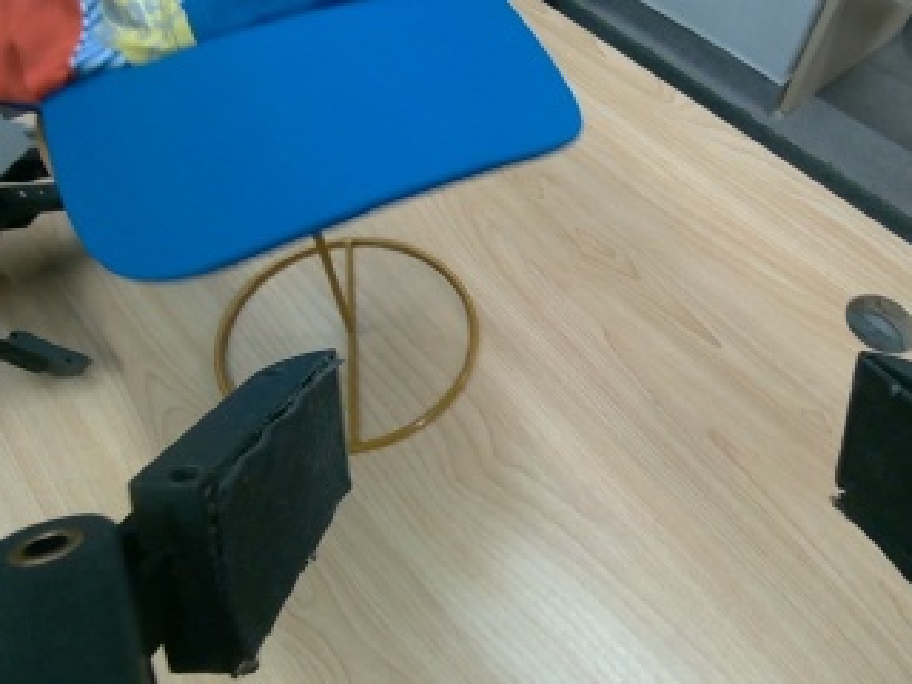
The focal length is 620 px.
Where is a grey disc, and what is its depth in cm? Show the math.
Pixel: (882, 323)
Opposite edges: (858, 299), (908, 350)
Apparent size = √((908 − 858)² + (350 − 299)²) = 71 px
Physical size ≈ 4.6 cm
Distance = focal length × physical size ÷ apparent size = 620 × 4.6 ÷ 71 = 40.2 cm
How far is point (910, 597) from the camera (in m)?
0.32
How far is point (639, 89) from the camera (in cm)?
54.8
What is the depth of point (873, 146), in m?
1.48
